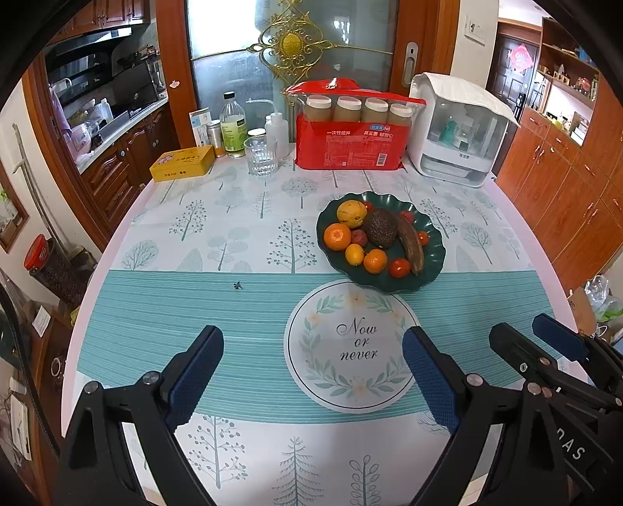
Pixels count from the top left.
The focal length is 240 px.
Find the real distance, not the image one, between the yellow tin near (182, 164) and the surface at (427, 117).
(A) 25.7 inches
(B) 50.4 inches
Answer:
A
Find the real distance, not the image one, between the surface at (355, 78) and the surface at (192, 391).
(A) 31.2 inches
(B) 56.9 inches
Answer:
A
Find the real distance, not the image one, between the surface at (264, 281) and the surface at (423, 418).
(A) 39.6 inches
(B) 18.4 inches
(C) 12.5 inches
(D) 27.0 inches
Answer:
C
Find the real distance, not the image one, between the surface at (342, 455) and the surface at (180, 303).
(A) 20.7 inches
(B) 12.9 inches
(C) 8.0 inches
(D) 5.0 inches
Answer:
B
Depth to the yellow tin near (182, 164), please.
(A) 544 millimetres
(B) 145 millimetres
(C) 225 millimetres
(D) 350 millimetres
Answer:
A
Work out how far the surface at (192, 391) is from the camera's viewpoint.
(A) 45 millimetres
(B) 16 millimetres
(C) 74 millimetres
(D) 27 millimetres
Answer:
C
